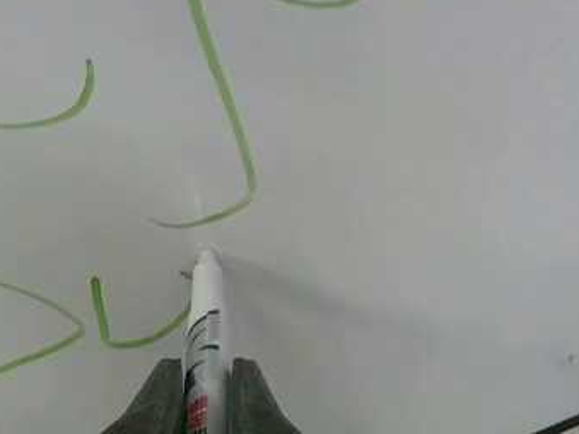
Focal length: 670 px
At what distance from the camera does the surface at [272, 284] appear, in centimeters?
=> 19.6 cm
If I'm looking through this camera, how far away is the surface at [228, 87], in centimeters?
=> 16.3 cm
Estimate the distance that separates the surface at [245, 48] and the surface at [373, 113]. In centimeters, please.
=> 3.7 cm
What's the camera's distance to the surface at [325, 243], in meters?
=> 0.193 m
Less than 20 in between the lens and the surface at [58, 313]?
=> Yes
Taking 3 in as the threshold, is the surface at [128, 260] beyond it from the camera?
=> Yes
